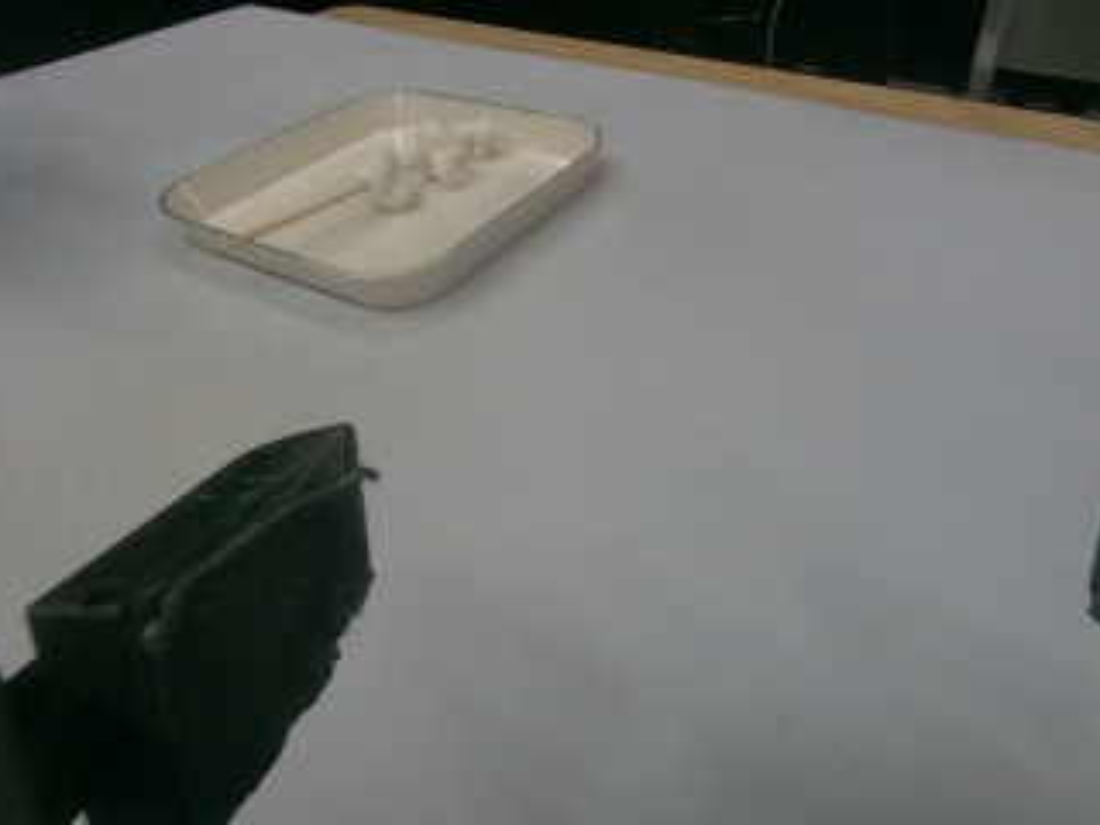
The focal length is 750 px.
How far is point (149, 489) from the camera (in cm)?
21.2
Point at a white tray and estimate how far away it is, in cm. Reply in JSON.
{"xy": [342, 249], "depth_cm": 30.7}
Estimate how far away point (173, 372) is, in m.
0.252
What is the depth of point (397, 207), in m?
0.330
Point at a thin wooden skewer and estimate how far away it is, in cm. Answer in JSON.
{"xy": [355, 190], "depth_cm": 34.4}
